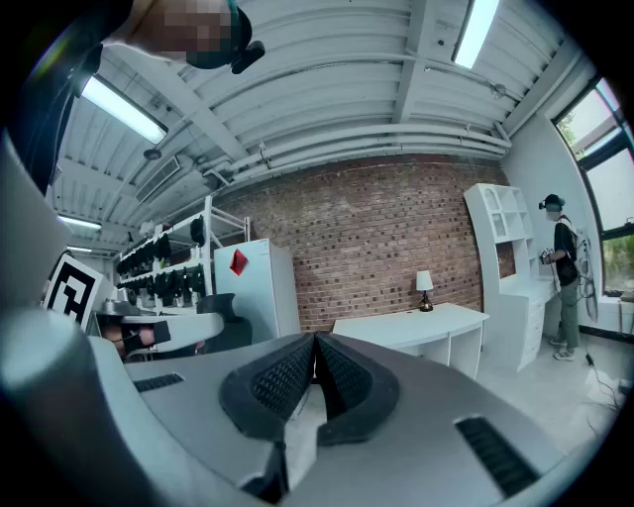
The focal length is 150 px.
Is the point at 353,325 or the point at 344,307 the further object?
the point at 344,307

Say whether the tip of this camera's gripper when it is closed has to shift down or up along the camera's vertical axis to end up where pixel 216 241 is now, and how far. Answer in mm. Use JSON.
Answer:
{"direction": "up", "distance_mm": 188}

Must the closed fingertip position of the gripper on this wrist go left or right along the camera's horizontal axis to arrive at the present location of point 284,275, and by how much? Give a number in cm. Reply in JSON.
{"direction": "left", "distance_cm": 27.6}

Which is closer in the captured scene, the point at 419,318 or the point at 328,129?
the point at 419,318

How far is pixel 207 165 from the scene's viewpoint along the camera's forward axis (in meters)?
1.366

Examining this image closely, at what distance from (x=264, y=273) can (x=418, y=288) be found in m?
1.341

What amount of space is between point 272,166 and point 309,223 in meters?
0.766

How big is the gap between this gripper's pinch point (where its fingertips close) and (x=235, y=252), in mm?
1069

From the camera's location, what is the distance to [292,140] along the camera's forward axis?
1465 mm

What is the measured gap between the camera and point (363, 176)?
151.1cm

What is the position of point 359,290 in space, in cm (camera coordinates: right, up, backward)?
(39.9, -34.9, -141.4)

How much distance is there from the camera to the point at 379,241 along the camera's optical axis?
142.5 centimetres

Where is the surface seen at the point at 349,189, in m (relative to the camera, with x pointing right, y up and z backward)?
(0.333, 0.726, -1.523)

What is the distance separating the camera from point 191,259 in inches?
40.47

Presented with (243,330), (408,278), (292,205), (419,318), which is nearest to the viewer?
(243,330)

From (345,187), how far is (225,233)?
59.05 inches

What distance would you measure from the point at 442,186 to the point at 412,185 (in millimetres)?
404

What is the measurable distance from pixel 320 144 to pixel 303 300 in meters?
1.702

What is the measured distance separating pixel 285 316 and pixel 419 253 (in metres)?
1.409

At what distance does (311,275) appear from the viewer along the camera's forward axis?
59.20 inches

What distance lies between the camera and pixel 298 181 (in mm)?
1630

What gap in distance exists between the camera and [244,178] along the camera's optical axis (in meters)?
1.530

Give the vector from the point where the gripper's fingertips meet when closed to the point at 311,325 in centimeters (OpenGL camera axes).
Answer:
(-7.0, -67.5, -134.6)

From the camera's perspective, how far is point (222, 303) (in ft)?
2.506

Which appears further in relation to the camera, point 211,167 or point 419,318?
point 211,167

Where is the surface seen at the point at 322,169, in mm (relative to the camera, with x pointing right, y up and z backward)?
(42, 1016, -1598)

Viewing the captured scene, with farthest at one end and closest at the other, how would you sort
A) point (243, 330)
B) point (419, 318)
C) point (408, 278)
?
point (408, 278) > point (419, 318) > point (243, 330)
